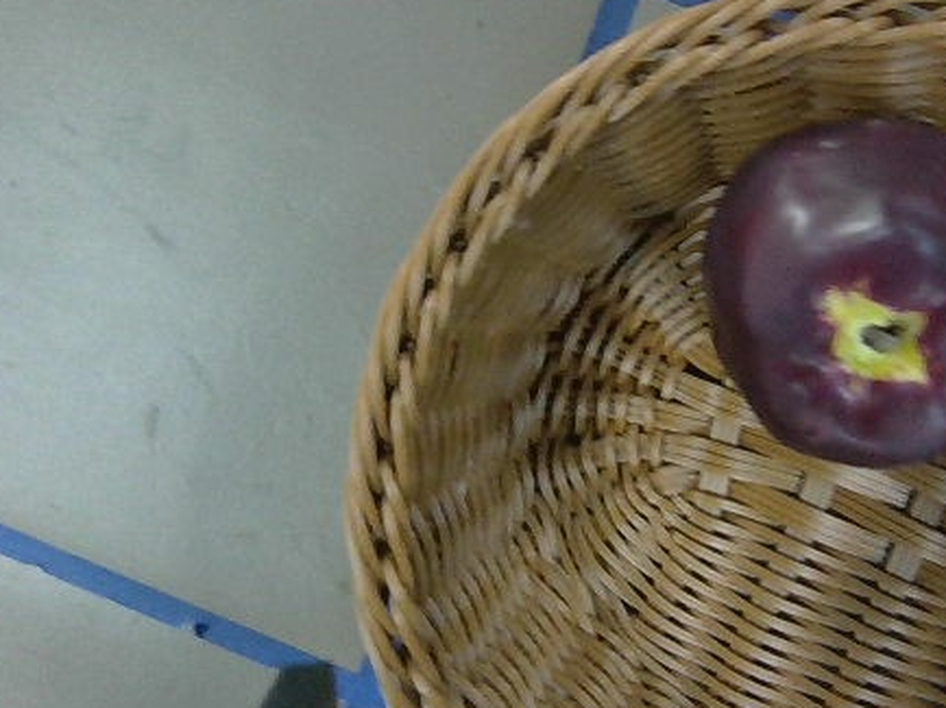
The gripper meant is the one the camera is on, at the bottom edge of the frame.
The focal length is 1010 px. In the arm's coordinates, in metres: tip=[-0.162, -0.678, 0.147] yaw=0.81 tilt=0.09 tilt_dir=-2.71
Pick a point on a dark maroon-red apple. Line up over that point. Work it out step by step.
Dark maroon-red apple: at (872, 255)
Where the gripper would land: (646, 480)
Gap right in the picture ≈ 0.048 m
Gap up in the picture ≈ 0.065 m
Picture right, in the arm's axes = (cos(yaw), sin(yaw)) = (cos(0.81), sin(0.81)) = (0.689, 0.724)
Picture up, in the arm's axes = (-sin(yaw), cos(yaw)) = (-0.724, 0.689)
Move = gap right * picture right + gap up * picture up = 0.048 * (0.689, 0.724) + 0.065 * (-0.724, 0.689) = (-0.014, 0.080) m
Target = tip + move = (-0.162, -0.678) + (-0.014, 0.080) = (-0.176, -0.598) m
Length of the move = sqrt((-0.014)^2 + 0.080^2) = 0.081 m
Lined up before moving (within 0.02 m)? 0.081 >= 0.02, so no
